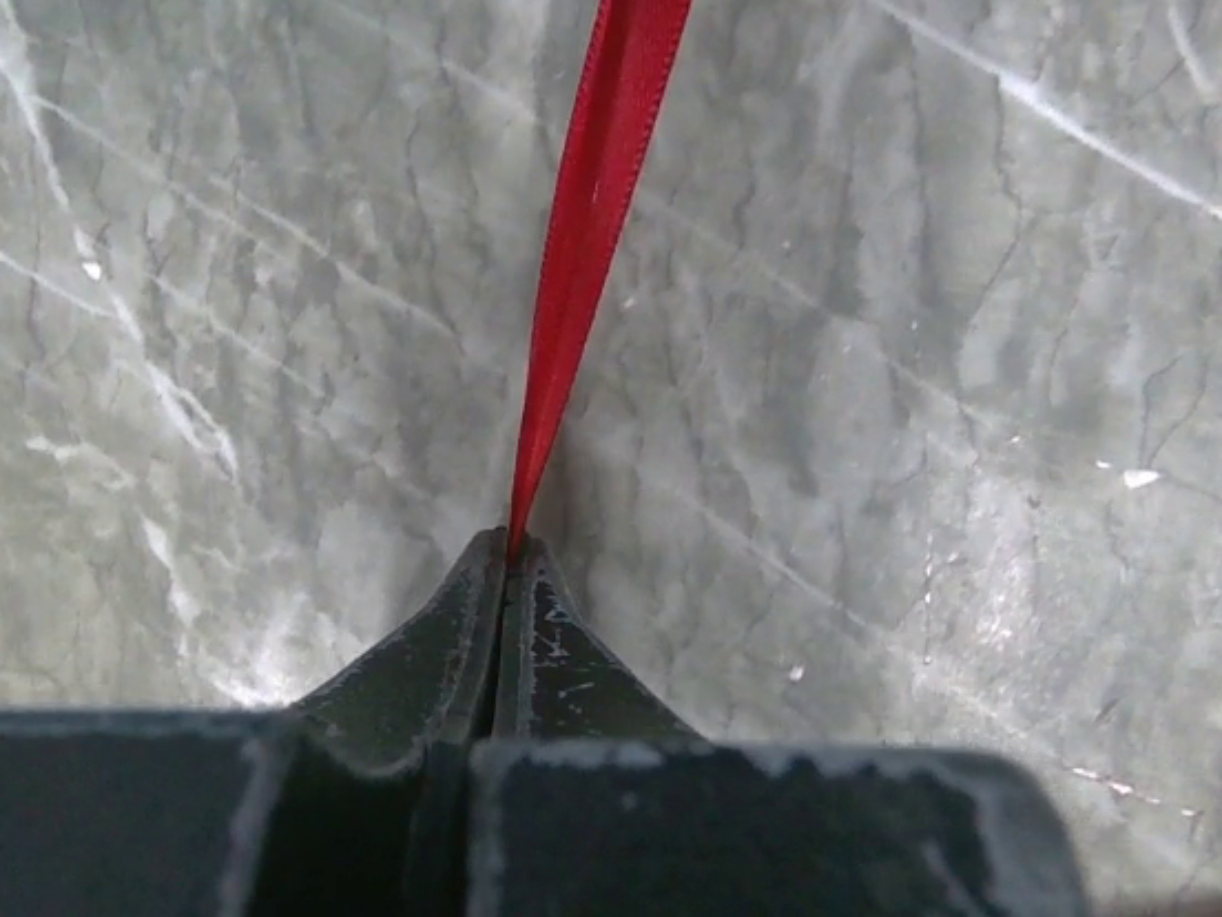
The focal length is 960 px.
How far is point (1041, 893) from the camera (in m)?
0.031
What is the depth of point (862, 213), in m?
0.140
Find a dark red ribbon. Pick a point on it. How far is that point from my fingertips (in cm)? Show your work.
Where the fingertips would meet: pixel (516, 557), depth ≈ 14.9 cm
Dark red ribbon: pixel (594, 178), depth ≈ 14.1 cm
Ahead = object depth - fingertip depth = 14.1 - 14.9 = -0.8 cm
Right of the fingertips ≈ 1.2 cm
Down from the fingertips ≈ -5.7 cm
Distance = √(ahead² + right² + down²) = √((-0.8)² + 1.2² + (-5.7)²) = 5.9 cm
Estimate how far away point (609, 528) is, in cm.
15.1
